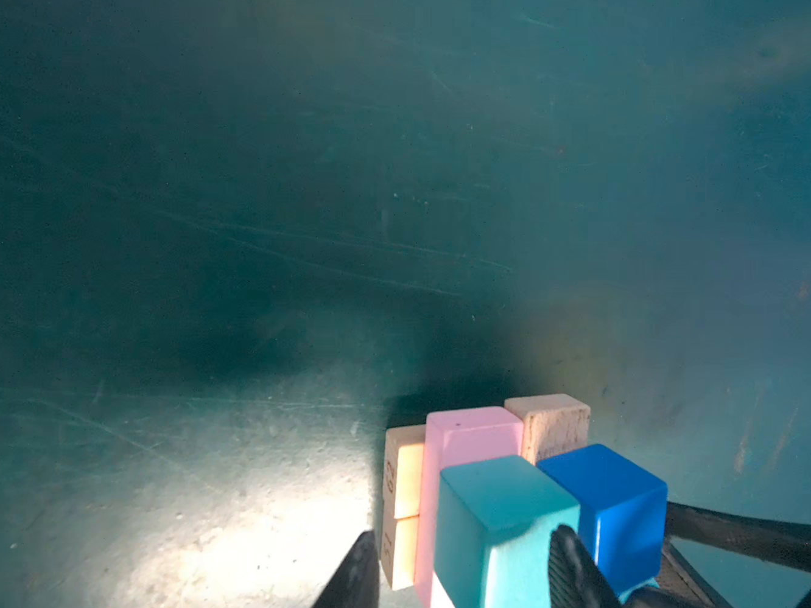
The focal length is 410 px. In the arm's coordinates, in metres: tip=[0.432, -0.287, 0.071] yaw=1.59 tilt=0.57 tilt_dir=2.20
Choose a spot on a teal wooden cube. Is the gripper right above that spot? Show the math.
Teal wooden cube: pixel (494, 511)
Spot straight below the gripper: (395, 453)
Gap right in the picture ~ 0.015 m
Gap up in the picture ~ -0.002 m
Picture right, in the arm's axes = (cos(yaw), sin(yaw)) = (cos(1.59), sin(1.59)) = (-0.019, 1.000)
Picture up, in the arm's axes = (-sin(yaw), cos(yaw)) = (-1.000, -0.019)
Move = gap right * picture right + gap up * picture up = 0.015 * (-0.019, 1.000) + (-0.002) * (-1.000, -0.019) = (0.002, 0.015) m
New position = tip + move = (0.432, -0.287) + (0.002, 0.015) = (0.434, -0.272) m
Length of the move = sqrt(0.002**2 + 0.015**2) = 0.015 m
Lined up (within 0.02 m)? 0.015 < 0.02, so yes
